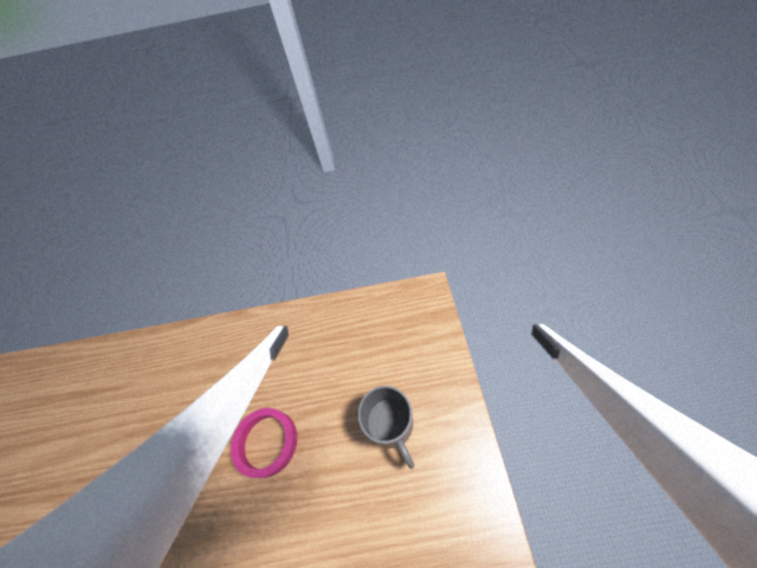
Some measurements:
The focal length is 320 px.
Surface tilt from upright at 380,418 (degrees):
90
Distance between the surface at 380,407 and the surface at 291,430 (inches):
5.7
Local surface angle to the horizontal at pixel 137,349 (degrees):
0
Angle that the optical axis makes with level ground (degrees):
58
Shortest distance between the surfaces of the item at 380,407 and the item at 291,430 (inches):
4.5
